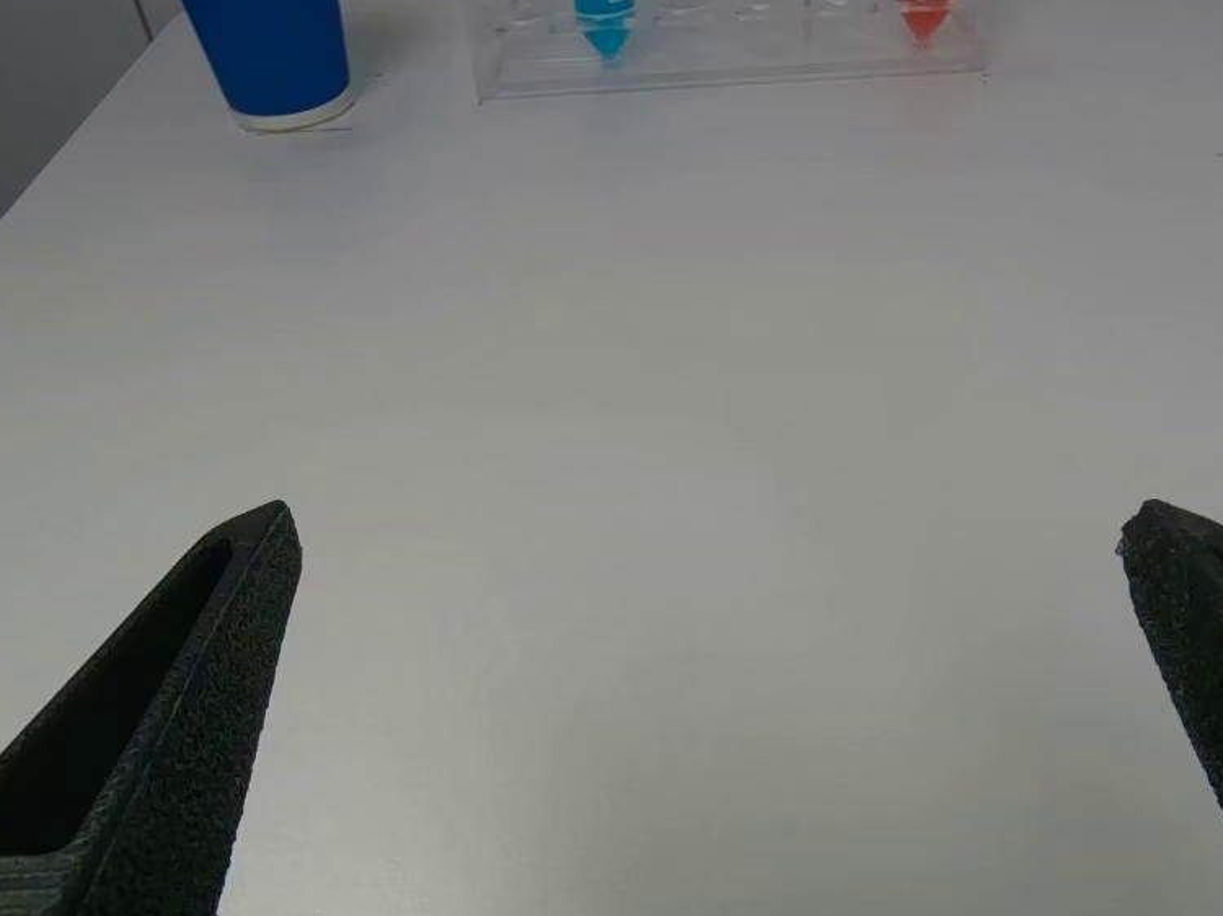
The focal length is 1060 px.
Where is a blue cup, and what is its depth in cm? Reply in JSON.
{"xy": [266, 59], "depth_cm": 47.1}
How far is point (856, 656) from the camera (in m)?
0.257
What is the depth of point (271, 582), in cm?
11.3
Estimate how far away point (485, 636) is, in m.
0.269
